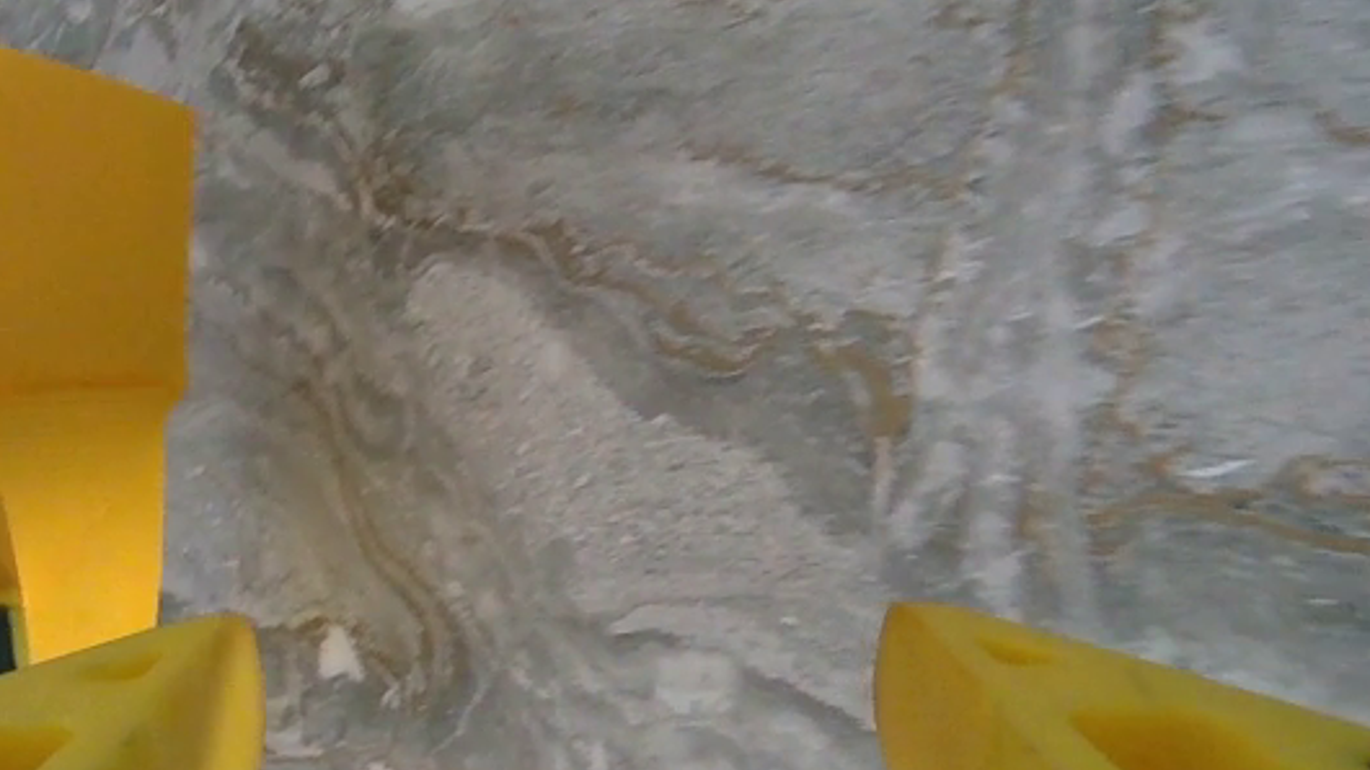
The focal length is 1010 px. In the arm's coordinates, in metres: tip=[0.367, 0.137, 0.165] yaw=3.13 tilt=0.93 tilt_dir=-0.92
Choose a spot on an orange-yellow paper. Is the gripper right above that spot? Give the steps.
Orange-yellow paper: at (19, 520)
Spot straight below the gripper: (1027, 576)
Offset right in the image ≈ -0.232 m
Offset up in the image ≈ 0.014 m
Image right, in the arm's axes = (cos(yaw), sin(yaw)) = (cos(3.13), sin(3.13)) = (-1.000, 0.012)
Image up, in the arm's axes = (-sin(yaw), cos(yaw)) = (-0.012, -1.000)
Move = offset right * image right + offset up * image up = -0.232 * (-1.000, 0.012) + 0.014 * (-0.012, -1.000) = (0.232, -0.017) m
Goal = tip + move = (0.367, 0.137) + (0.232, -0.017) = (0.599, 0.120) m
Length of the move = sqrt(0.232^2 + (-0.017)^2) = 0.233 m
Lined up (within 0.02 m)? 0.233 >= 0.02, so no
